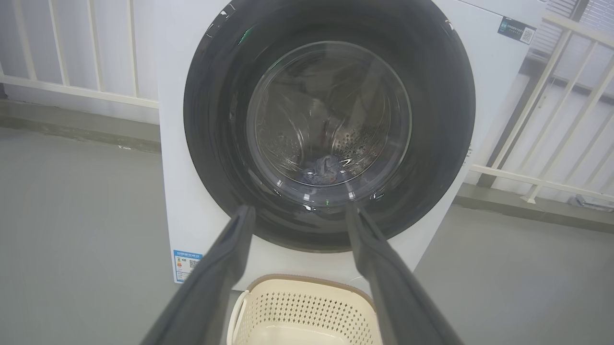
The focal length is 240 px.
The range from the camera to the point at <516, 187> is 146.2 centimeters.
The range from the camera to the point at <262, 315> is 50.1 centimeters.
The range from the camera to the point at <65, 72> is 95.6 centimeters.
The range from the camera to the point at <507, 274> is 82.6 centimeters.
